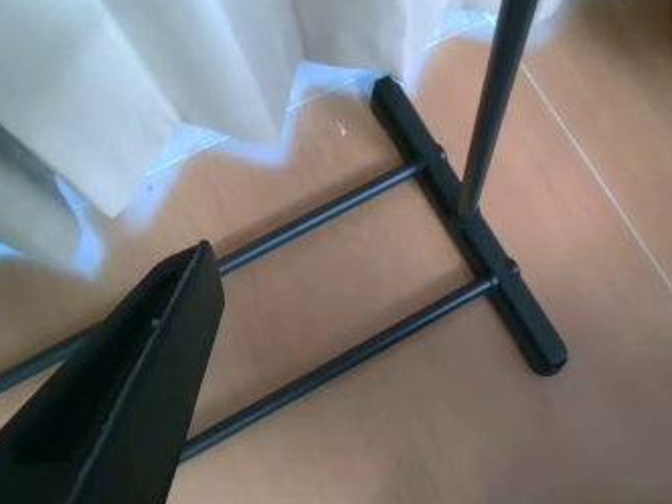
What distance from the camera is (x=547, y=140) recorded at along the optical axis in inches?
31.50

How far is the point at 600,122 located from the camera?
2.630 feet

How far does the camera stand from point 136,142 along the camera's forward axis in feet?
2.43

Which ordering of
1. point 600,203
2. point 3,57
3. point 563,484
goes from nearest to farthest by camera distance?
point 3,57 < point 563,484 < point 600,203

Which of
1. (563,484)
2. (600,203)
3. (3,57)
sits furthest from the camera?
(600,203)

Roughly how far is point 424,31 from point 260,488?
0.55 meters

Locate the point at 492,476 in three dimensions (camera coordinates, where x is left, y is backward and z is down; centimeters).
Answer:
(-16.7, -68.0, 23.9)

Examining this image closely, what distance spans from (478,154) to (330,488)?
1.241ft

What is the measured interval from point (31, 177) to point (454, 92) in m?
0.48

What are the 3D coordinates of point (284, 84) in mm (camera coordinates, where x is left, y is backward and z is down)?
(55, -774, -190)

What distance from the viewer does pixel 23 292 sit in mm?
804

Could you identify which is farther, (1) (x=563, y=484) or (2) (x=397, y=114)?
(2) (x=397, y=114)

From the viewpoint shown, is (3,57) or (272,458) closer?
(3,57)

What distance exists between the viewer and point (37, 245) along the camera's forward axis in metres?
0.71

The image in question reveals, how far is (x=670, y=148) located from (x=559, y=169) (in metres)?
0.14

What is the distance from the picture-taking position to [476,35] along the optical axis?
2.824ft

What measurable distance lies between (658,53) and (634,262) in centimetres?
29.0

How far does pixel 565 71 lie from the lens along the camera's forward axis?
82.9cm

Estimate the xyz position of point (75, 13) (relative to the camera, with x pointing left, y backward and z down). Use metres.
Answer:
(0.209, -0.579, -0.194)

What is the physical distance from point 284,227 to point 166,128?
17.0cm

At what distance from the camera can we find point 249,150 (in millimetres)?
836

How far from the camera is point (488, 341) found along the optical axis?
0.73 m
